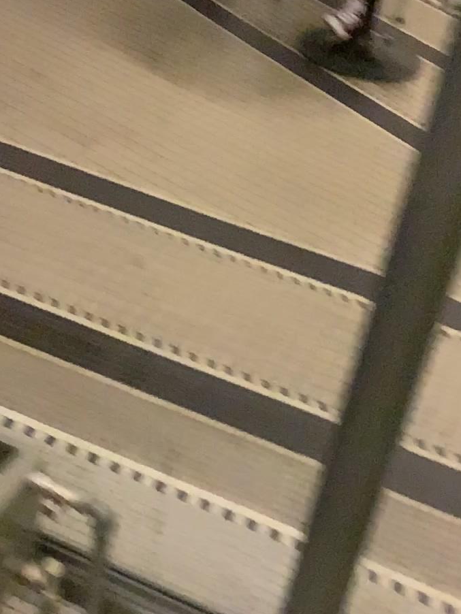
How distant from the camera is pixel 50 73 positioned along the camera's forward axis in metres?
3.14

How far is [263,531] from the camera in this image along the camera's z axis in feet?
5.96

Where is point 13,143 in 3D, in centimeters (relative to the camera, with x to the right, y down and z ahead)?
(-56, -42, 278)

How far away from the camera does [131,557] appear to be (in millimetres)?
1748

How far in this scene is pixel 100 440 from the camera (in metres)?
1.94

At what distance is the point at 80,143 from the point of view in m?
2.84

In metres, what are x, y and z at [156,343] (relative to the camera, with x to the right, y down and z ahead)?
(-0.15, 0.07, 2.20)

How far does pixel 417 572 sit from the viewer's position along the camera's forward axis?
1780 mm

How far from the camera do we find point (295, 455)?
199 centimetres

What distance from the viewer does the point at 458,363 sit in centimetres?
198

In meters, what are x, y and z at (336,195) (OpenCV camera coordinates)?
(0.27, -0.29, 2.80)

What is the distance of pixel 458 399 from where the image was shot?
6.45 ft
